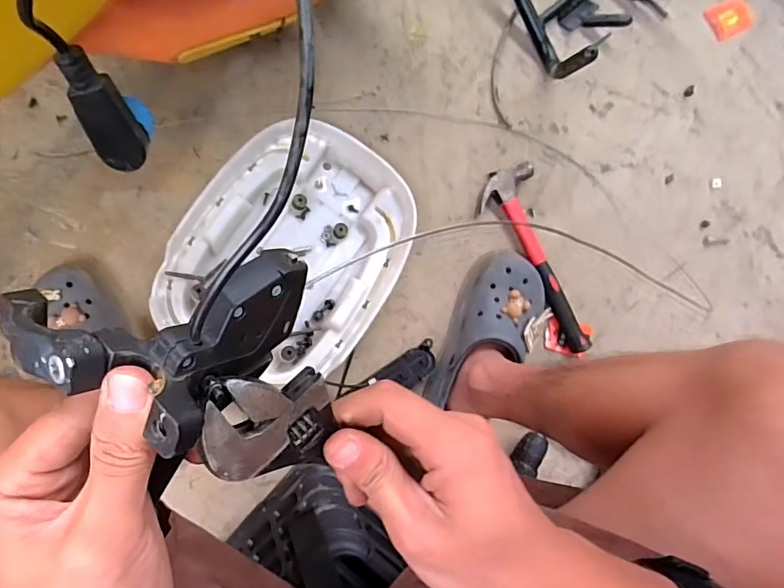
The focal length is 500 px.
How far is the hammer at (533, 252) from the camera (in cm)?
70.7
